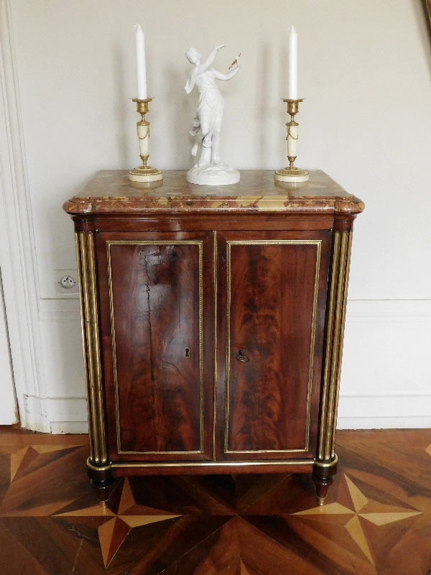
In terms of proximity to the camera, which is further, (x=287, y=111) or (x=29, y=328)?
(x=29, y=328)

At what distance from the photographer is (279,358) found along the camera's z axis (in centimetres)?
159

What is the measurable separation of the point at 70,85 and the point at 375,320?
1.40 m

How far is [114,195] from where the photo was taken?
1440 millimetres

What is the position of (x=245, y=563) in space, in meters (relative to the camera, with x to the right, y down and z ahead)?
(0.09, 0.80, 1.54)

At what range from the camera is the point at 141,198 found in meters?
1.42

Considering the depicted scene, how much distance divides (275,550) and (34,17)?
1.84m

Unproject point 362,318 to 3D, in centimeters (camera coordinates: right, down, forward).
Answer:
(57, 12, 205)

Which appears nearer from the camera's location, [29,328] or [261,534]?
[261,534]

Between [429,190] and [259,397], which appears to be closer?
[259,397]

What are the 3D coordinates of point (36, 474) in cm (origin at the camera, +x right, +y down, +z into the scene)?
(-64, 67, 190)

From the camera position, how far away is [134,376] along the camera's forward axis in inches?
63.2

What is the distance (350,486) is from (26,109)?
5.62 feet

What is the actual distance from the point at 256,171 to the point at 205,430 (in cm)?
89

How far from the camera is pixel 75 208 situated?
1.40m

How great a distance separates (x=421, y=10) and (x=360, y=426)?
1.55m

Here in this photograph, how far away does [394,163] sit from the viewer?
6.22 ft

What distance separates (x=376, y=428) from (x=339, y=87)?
134cm

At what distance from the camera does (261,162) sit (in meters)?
1.88

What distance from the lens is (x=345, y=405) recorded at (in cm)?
214

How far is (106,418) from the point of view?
1.64 meters
